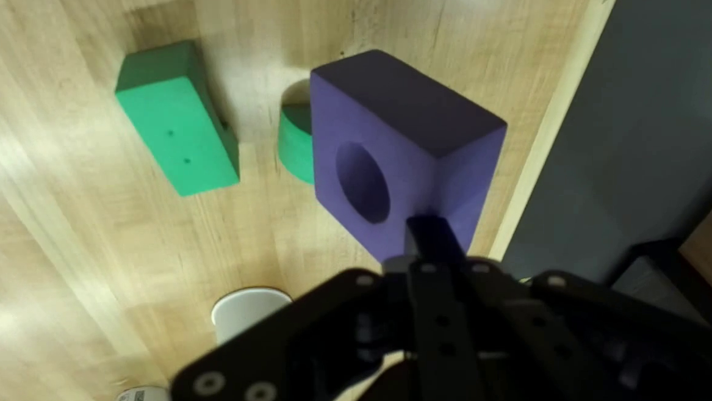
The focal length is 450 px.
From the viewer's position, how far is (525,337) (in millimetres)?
92

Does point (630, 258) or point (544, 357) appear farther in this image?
point (630, 258)

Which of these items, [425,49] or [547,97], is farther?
[547,97]

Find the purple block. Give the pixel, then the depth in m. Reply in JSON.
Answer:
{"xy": [401, 153], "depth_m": 0.160}

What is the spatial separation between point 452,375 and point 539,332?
0.03 metres

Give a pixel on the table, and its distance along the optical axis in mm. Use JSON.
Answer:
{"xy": [202, 242], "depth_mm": 346}

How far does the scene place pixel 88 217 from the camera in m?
0.30

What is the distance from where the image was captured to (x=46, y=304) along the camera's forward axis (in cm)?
35.4

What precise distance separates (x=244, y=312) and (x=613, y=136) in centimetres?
187.6

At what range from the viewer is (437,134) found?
156 millimetres

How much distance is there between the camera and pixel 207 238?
34.4 centimetres

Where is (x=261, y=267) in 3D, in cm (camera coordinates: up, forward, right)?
(-5.8, 38.5, -8.2)

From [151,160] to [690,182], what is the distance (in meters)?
2.62

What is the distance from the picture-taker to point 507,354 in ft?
0.32

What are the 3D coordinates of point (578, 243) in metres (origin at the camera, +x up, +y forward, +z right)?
(-0.224, 2.354, 1.160)

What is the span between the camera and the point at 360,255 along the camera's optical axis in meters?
0.40

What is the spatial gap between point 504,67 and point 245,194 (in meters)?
0.20

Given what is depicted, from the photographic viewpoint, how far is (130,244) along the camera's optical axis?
33.0 cm

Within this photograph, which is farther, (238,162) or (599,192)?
(599,192)
